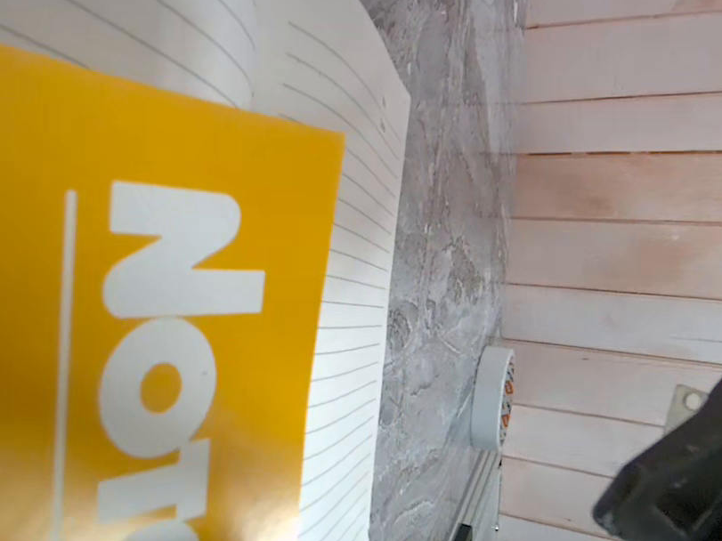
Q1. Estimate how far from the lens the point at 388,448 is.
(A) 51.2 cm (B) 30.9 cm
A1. B

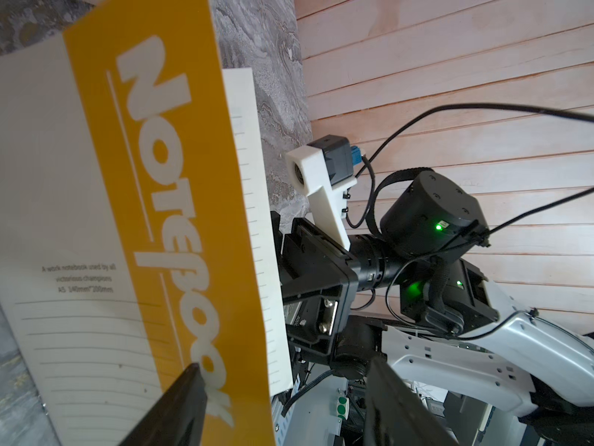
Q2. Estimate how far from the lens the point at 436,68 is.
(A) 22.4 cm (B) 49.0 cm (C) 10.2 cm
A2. B

